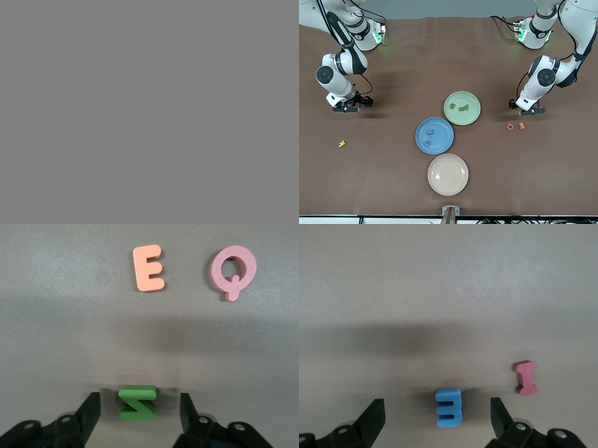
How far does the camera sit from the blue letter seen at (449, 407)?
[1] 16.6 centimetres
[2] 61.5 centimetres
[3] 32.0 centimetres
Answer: [1]
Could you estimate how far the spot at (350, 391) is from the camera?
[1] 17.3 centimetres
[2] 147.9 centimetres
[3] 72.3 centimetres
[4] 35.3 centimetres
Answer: [1]
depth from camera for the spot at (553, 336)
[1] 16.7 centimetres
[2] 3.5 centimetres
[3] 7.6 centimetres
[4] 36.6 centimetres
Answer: [1]
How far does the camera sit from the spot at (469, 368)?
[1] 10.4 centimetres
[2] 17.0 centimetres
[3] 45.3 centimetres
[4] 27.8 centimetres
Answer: [2]
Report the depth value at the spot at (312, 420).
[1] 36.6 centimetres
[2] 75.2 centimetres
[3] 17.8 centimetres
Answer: [3]
